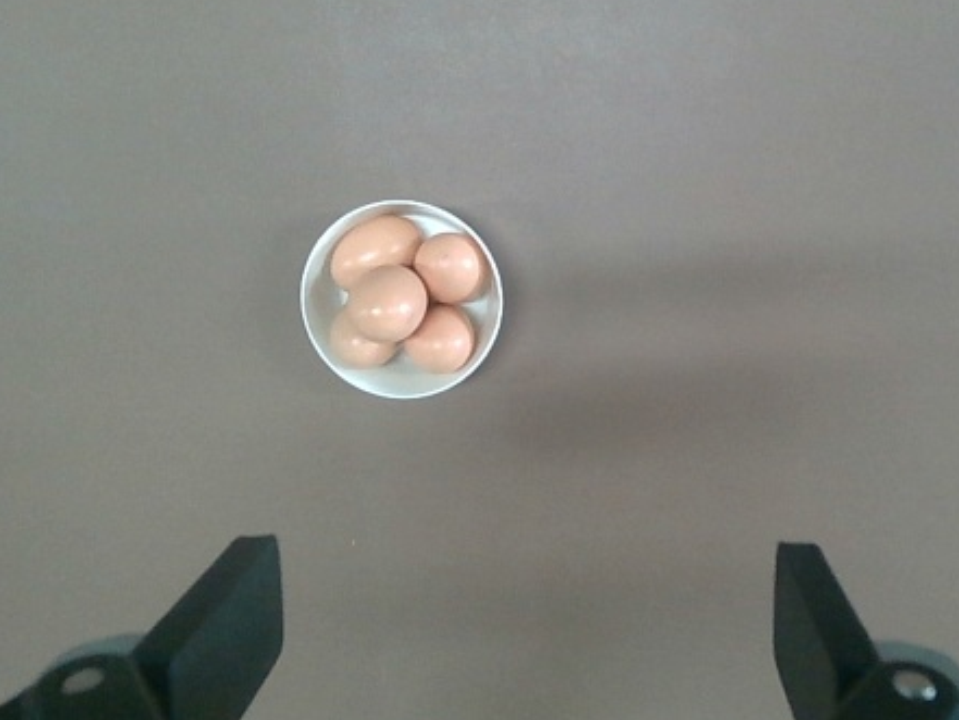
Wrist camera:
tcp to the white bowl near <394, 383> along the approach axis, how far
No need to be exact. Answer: About 0.34 meters.
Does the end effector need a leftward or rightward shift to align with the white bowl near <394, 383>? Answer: Left.
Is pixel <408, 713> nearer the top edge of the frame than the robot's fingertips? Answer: No.
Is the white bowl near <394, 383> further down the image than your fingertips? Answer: No.
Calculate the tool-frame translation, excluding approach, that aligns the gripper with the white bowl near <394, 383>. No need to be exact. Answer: 0.11 meters to the left; 0.06 meters down.
